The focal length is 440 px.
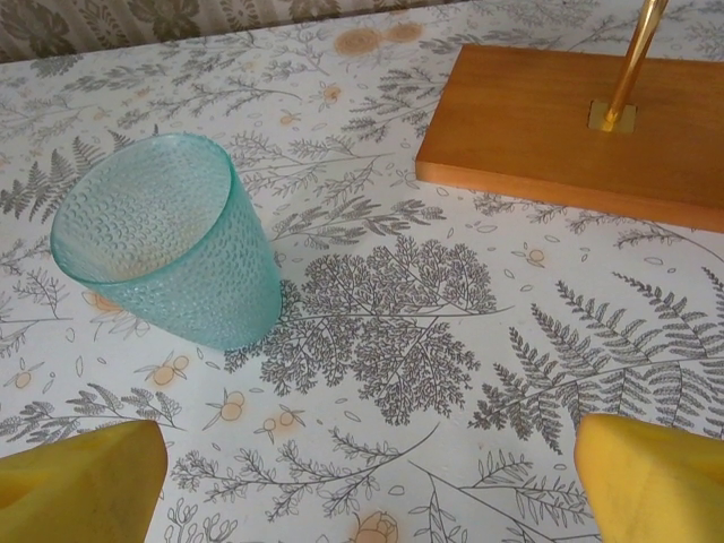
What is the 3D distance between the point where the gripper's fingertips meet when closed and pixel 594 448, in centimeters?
4.5

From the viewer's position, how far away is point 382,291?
0.249 m

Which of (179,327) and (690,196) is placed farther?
(690,196)

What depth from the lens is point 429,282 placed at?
247 millimetres

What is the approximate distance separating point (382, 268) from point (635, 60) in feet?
0.577

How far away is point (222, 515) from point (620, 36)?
40.7 centimetres

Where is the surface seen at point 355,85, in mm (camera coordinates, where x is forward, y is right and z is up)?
(346, -8, 146)

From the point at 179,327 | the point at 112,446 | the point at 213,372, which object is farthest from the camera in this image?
the point at 213,372

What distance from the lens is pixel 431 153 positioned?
27.1cm

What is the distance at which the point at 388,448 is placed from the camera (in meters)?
0.206

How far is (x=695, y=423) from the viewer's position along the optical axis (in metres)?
0.191

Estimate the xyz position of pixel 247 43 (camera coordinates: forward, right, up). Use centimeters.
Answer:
(40.2, -10.8, 20.8)

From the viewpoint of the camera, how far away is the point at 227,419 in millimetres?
225

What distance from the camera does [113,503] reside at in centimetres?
7.6

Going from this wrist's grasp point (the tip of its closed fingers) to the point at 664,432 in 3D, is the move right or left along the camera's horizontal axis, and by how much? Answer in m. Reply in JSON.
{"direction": "right", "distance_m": 0.053}

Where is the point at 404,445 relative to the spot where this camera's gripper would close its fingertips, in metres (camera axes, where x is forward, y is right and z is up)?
(0.112, 0.017, -0.046)

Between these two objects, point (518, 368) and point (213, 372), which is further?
point (213, 372)

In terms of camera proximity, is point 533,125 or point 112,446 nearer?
point 112,446

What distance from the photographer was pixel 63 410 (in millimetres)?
242

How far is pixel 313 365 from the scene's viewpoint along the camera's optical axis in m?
0.233

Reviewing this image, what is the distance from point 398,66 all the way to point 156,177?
0.223 metres

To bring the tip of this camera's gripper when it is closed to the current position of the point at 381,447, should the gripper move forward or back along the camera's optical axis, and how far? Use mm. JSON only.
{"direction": "forward", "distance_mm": 113}

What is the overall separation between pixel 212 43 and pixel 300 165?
19.9 cm

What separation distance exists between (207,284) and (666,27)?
1.222ft

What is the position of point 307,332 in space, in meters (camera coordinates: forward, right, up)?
(0.243, -0.032, -0.033)

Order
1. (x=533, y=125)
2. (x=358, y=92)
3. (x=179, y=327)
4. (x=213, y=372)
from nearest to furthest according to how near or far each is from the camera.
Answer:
(x=179, y=327) → (x=213, y=372) → (x=533, y=125) → (x=358, y=92)

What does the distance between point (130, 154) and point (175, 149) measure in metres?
0.019
